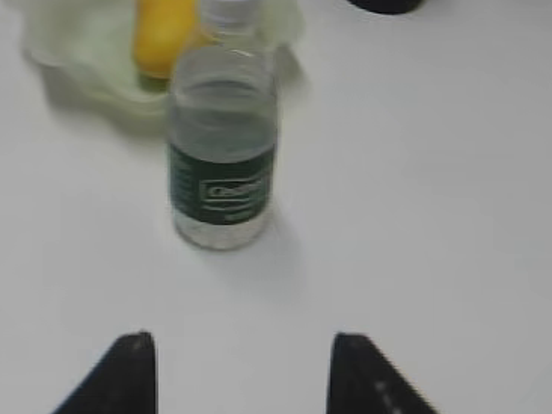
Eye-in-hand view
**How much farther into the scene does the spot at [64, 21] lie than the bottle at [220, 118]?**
By about 18 centimeters.

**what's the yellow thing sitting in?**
It's in a pale green dish.

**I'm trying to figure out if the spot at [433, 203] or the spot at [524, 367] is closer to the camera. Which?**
The nearer one is the spot at [524, 367].

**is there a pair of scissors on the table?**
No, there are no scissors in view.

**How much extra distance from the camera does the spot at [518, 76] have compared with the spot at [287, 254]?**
15 centimeters farther.

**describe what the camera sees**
A clear plastic bottle with a dark green label stands on a white surface, with a pale green dish holding a yellow item behind it, part of a black object at the top edge, and two dark gripper fingers at the bottom.

